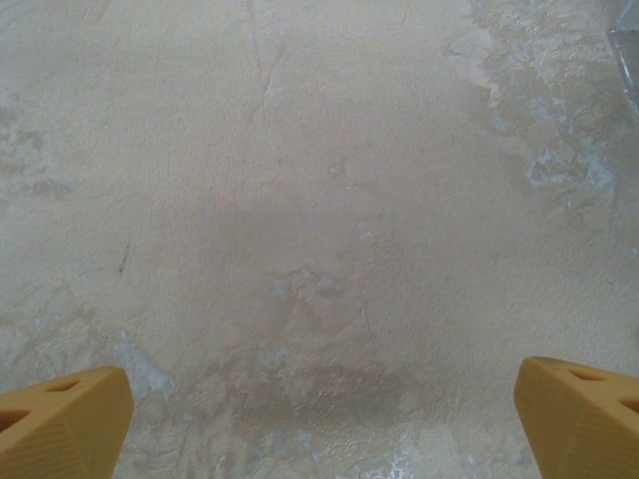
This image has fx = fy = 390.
**What distance is the surface at (261, 26) from the camera at? Answer in a sentence.**
From the lens, the surface at (261, 26) is about 8.4 inches away.

**What distance is the surface at (439, 339) from the camera at? Answer in a sentence.**
From the lens, the surface at (439, 339) is about 6.4 inches away.

**What distance is the surface at (537, 311) from the camera at? Answer in a sentence.**
From the lens, the surface at (537, 311) is about 6.5 inches away.

**What distance is the surface at (577, 74) from the camera at? Answer in a sentence.**
From the lens, the surface at (577, 74) is about 7.9 inches away.

